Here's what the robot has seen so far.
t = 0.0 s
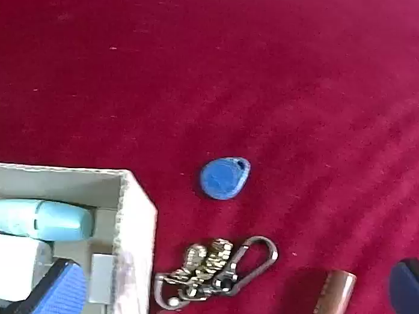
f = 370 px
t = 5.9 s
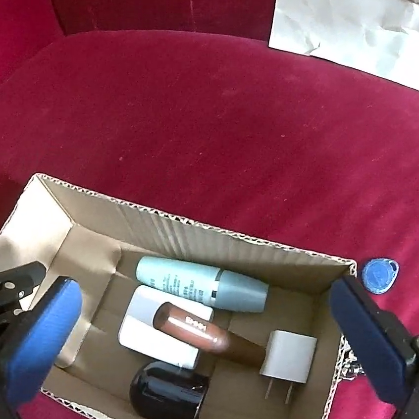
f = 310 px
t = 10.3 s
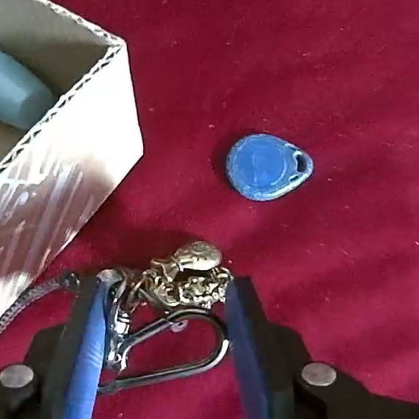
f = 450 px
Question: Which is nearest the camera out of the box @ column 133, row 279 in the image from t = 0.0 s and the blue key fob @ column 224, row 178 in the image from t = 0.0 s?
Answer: The box.

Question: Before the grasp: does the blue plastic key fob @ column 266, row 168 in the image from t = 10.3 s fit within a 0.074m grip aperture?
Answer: Yes.

